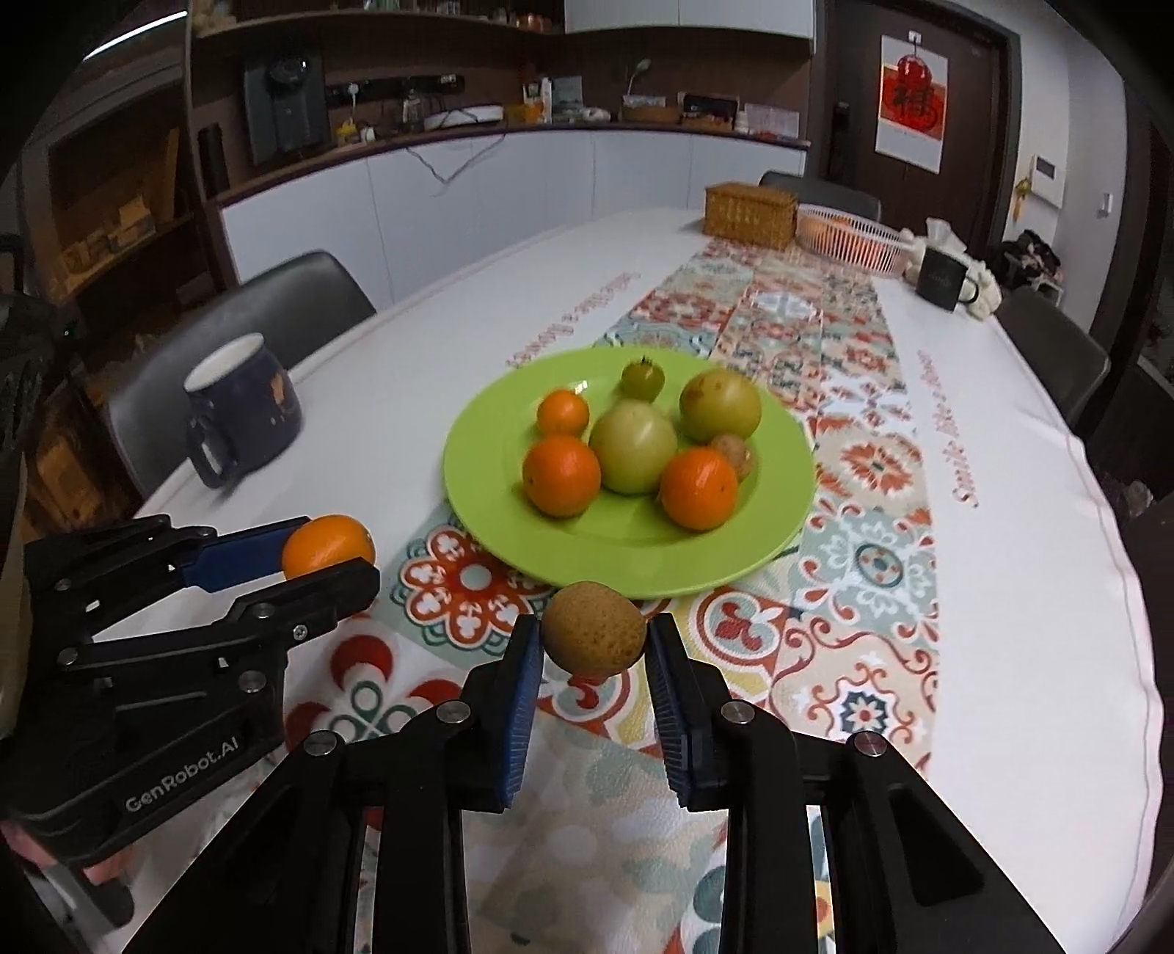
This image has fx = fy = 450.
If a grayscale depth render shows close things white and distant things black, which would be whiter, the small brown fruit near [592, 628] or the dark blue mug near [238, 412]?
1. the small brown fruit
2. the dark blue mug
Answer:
1. the small brown fruit
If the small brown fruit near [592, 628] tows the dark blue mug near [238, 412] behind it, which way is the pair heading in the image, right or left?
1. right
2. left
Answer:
1. right
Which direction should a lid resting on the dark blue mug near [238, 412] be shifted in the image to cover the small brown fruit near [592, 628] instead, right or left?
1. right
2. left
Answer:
1. right
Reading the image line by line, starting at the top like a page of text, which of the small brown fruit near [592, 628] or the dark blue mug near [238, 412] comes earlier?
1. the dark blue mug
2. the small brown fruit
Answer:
1. the dark blue mug
